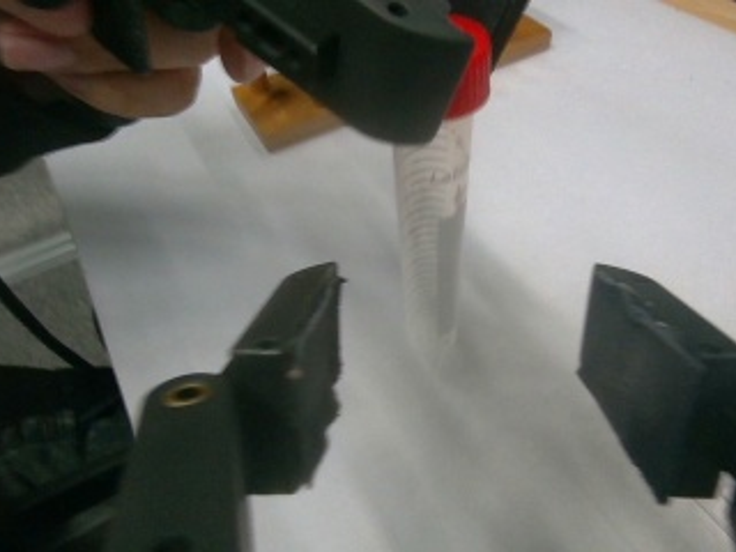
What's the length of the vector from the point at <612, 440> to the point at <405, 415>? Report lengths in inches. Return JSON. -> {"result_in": 3.4}
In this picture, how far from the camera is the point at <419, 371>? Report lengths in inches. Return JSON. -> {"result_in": 8.9}
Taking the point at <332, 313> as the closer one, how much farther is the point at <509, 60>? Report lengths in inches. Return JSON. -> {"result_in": 11.0}
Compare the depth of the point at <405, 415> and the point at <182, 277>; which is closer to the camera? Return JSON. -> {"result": "point at <405, 415>"}
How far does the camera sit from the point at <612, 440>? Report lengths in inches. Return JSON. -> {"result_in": 7.7}
